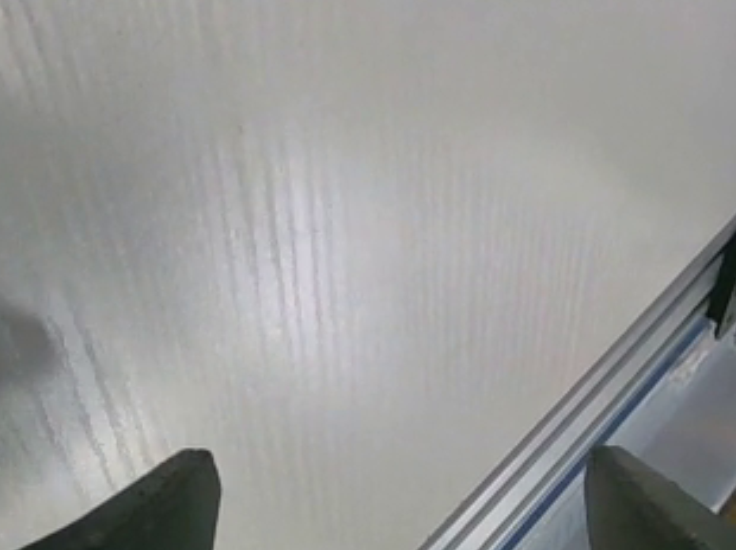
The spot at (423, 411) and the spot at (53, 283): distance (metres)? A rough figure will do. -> 0.14
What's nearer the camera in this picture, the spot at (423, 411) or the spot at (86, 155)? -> spot at (86, 155)
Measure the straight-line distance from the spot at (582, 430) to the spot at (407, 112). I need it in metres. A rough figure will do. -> 0.24
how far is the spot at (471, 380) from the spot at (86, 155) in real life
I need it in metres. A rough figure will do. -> 0.17
